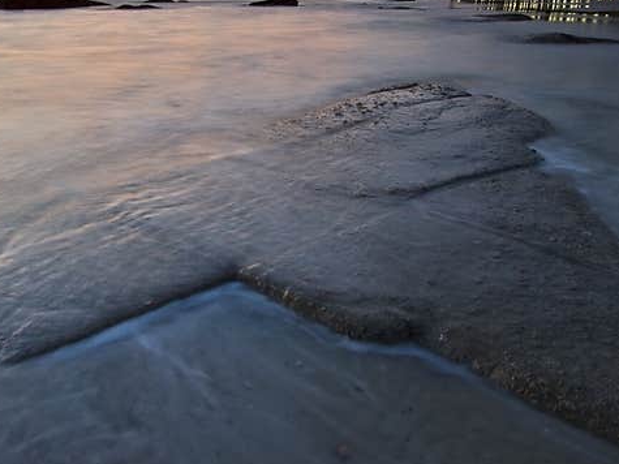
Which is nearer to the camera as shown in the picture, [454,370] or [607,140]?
[454,370]

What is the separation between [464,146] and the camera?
261 inches

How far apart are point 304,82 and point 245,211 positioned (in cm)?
845

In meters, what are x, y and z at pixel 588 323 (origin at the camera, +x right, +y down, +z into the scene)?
(1.54, 0.51, 3.13)

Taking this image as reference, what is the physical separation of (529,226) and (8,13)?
5375 cm

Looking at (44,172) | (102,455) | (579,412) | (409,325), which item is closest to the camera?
(102,455)

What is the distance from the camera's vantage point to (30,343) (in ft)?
9.15

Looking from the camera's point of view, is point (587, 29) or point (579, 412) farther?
point (587, 29)

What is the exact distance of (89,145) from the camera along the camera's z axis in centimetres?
677

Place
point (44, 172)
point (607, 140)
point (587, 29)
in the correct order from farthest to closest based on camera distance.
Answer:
point (587, 29) > point (607, 140) > point (44, 172)

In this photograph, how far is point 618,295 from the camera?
346cm

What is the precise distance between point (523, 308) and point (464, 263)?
22.9 inches

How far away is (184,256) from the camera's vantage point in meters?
3.81

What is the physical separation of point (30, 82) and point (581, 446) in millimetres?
13215

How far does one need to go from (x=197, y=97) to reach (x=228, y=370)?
851cm

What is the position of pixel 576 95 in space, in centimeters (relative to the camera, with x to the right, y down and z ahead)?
(526, -271, 1117)

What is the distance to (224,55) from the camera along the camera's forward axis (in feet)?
58.8

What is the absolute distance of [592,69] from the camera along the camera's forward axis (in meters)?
14.7

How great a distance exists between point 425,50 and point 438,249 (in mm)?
17615

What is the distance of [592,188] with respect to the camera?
18.5ft

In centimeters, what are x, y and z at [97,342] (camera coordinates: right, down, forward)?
(-118, 61, 288)

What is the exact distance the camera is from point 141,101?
32.8 ft

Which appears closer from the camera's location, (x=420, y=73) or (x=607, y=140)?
(x=607, y=140)
